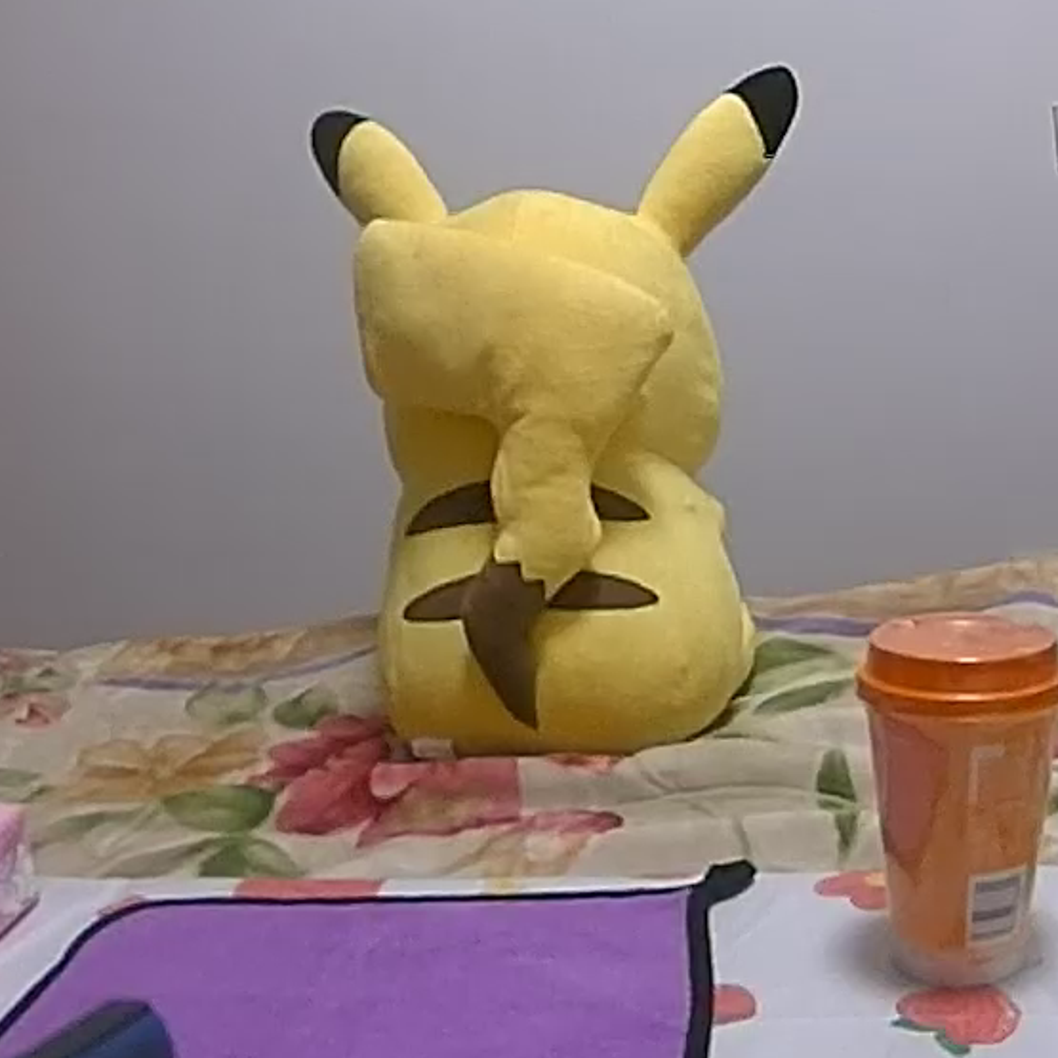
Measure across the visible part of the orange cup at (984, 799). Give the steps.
True size ≈ 6.6 cm
Opposite edges: (877, 799), (1047, 799)
Size in the image = 1047 - 877 = 170 px
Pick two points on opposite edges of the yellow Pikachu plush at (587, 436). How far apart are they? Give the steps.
True size ≈ 36.0 cm
Opposite edges: (562, 194), (620, 752)
Size in the image = sqrt((620 - 562)^2 + (752 - 194)^2) = 561 px
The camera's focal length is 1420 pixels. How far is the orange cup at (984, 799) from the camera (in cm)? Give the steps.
Distance = focal length * true size / size in the image = 1420 * 6.6 / 170 = 55.1 cm
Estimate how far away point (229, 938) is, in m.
0.621
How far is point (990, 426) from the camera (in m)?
1.833
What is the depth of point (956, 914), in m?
0.536
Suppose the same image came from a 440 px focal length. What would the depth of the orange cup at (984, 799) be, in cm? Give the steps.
Distance = focal length * true size / size in the image = 440 * 6.6 / 170 = 17.1 cm
